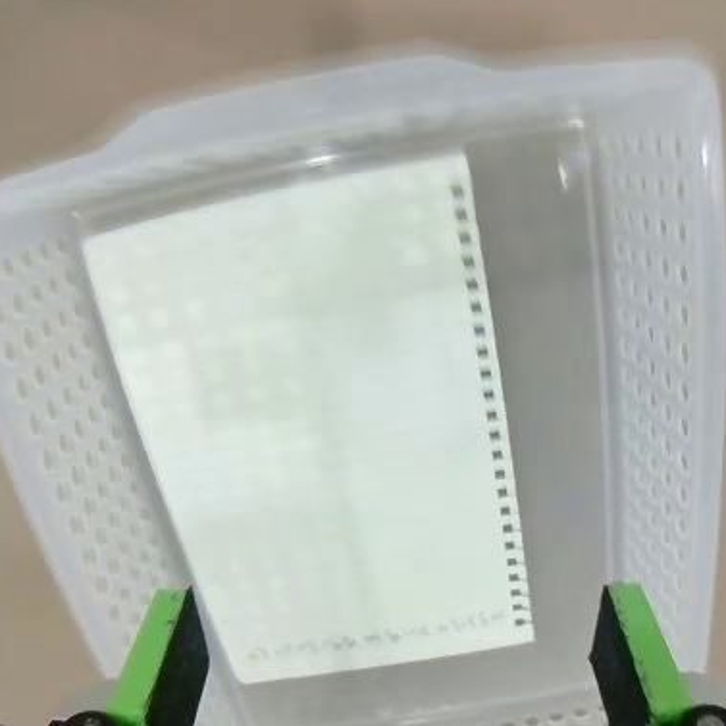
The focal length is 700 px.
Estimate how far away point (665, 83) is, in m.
0.16
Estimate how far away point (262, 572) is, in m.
0.28
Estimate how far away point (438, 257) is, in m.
0.24
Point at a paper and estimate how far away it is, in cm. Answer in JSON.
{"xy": [309, 411], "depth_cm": 26.0}
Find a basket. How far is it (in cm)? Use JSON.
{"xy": [655, 312], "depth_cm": 21.6}
